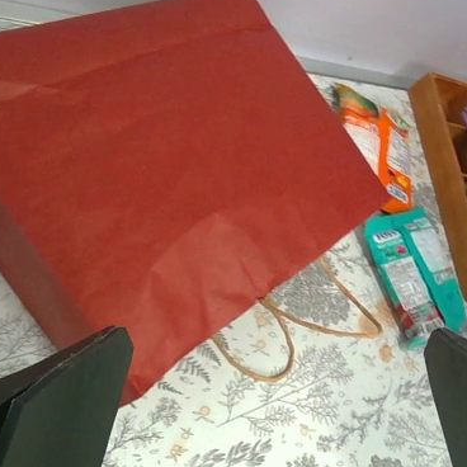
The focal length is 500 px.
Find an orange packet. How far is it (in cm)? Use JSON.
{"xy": [380, 132], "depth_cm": 66.0}
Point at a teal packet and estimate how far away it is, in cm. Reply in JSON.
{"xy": [400, 236], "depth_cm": 62.9}
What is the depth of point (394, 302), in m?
0.595
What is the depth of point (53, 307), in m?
0.339
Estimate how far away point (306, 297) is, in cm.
54.6
